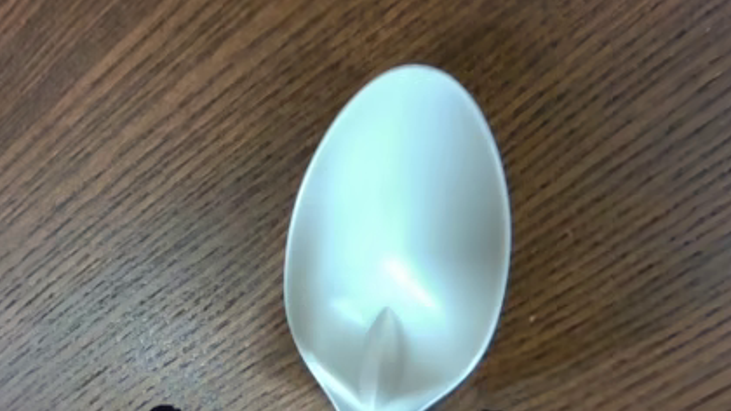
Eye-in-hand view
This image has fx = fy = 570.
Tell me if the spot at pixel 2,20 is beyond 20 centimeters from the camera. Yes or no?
No.
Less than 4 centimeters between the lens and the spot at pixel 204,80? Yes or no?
No.
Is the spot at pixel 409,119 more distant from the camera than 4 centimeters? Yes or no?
Yes.
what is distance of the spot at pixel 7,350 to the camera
12.0 centimeters.
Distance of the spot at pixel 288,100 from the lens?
10.5 centimeters.
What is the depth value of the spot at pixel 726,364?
10.3 centimeters.
